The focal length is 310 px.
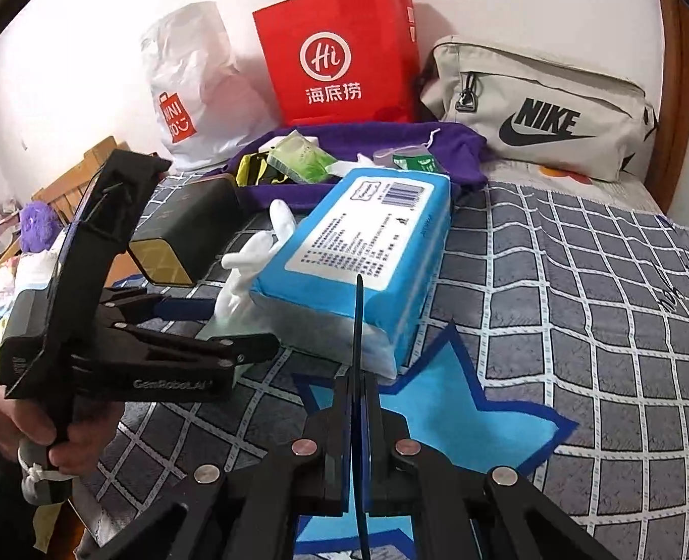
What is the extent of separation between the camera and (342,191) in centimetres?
23.7

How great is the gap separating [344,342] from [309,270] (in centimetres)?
4.6

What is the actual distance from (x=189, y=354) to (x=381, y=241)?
12.5 cm

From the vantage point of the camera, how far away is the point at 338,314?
154 mm

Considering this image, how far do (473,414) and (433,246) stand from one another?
11.7cm

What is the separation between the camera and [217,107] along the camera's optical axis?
1.443ft

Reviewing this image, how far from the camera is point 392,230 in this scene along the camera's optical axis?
0.623 feet

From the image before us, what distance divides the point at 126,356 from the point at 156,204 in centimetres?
47.8

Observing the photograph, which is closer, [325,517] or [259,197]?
[325,517]

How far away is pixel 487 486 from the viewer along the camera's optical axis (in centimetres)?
5.7

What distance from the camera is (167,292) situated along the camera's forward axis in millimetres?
285

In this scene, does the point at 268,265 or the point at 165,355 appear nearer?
the point at 165,355

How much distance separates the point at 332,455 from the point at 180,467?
0.149 m

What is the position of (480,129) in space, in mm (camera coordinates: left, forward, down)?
(-188, 371, -216)

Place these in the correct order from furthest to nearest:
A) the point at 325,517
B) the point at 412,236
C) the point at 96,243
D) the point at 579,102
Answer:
the point at 579,102, the point at 412,236, the point at 325,517, the point at 96,243

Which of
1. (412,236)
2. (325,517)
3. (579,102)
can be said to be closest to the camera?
(325,517)

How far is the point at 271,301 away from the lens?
0.175 metres

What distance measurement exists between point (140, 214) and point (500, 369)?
0.680 feet

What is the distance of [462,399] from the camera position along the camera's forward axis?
0.519 feet

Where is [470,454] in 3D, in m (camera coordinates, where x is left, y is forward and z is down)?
(-0.065, 0.132, 0.089)

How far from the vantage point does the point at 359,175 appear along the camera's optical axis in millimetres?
253

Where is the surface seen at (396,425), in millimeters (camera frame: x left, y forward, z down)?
(-16, 87, 45)

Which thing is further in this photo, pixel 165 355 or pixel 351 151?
pixel 351 151
